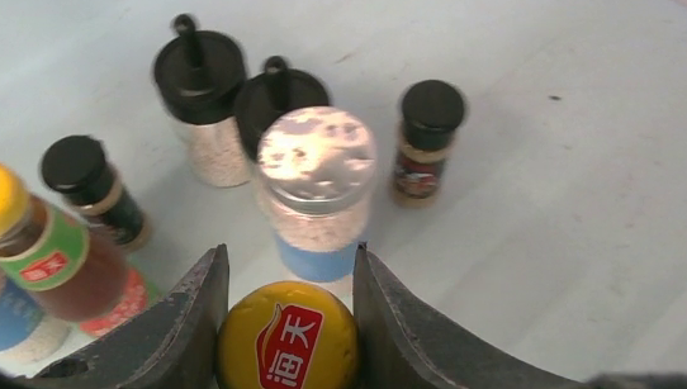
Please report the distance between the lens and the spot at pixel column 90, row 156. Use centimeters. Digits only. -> 31.8
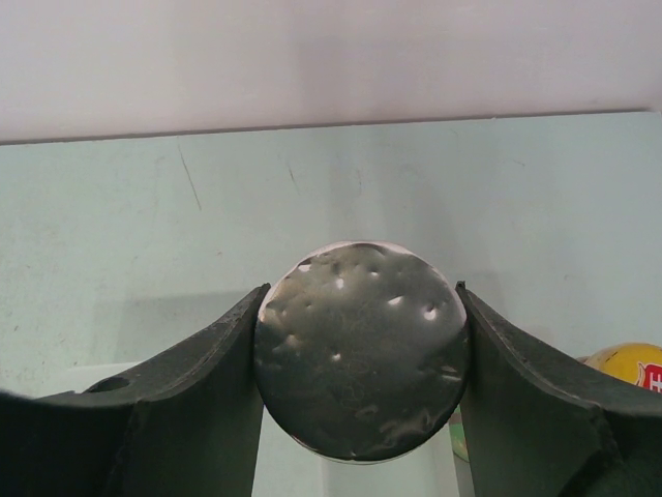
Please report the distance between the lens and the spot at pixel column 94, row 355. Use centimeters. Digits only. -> 32.4
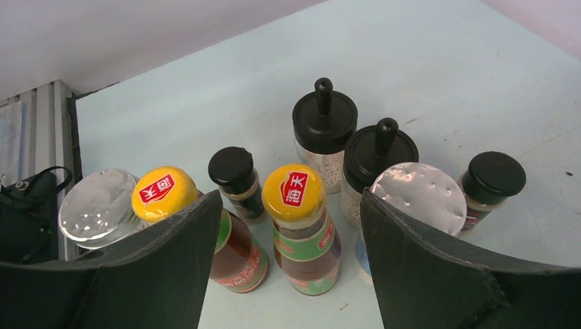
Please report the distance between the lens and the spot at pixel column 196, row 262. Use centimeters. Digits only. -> 11.0
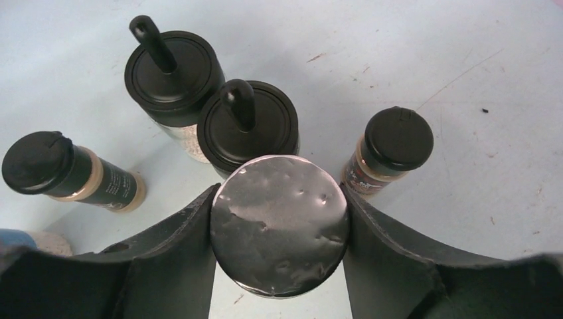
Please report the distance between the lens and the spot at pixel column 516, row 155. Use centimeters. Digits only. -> 27.3
